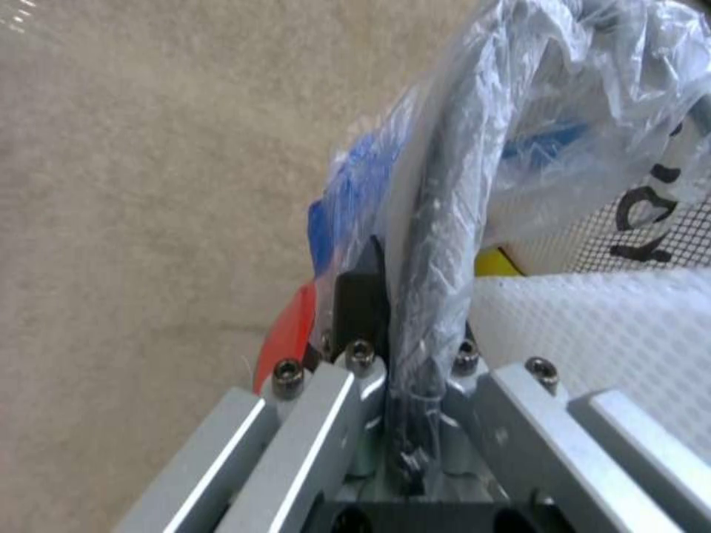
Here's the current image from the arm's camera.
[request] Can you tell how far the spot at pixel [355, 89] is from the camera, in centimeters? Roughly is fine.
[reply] Approximately 55 centimeters
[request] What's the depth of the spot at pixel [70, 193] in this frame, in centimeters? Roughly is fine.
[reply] Approximately 34 centimeters
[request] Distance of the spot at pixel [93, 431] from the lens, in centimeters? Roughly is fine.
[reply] Approximately 30 centimeters
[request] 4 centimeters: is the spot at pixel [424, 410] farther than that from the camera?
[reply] Yes
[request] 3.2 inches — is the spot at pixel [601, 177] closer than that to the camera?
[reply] No
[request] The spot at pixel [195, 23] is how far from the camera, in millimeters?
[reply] Approximately 454 millimeters
